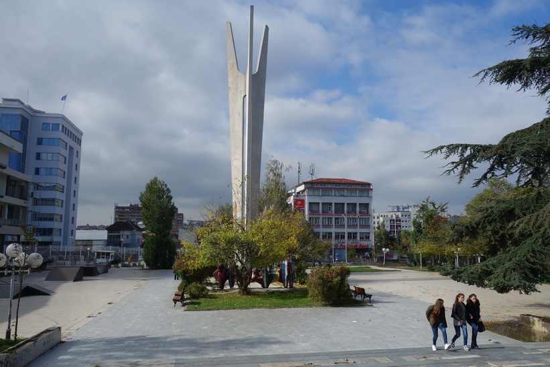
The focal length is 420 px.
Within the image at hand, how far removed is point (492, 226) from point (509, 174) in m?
2.22

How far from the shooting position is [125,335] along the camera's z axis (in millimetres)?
11375

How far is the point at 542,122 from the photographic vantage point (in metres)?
14.2

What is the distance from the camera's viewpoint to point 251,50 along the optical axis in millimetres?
29438

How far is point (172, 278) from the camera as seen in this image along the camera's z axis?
107 feet

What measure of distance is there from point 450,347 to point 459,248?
32.7 m

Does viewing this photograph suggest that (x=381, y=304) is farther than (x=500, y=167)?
Yes

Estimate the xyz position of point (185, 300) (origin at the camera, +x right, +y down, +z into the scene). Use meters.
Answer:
(-3.94, 5.15, 18.61)

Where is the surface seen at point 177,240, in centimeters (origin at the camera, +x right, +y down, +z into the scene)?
(-1605, 941, 6956)

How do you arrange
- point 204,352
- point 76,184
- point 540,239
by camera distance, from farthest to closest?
point 76,184, point 540,239, point 204,352

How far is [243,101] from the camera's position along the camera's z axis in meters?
29.2

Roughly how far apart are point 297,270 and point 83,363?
18.7 meters

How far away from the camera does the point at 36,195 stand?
61.2m

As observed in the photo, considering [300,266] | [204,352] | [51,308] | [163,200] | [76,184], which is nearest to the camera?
[204,352]

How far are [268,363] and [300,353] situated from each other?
1.12 m

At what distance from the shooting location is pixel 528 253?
39.6 ft

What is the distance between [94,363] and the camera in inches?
335

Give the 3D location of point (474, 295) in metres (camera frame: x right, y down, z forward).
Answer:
(4.69, 2.63, 9.89)

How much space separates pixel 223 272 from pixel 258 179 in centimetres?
832

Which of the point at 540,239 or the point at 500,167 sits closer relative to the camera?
the point at 540,239

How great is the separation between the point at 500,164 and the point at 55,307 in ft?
58.9

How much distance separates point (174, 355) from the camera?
9.22 meters
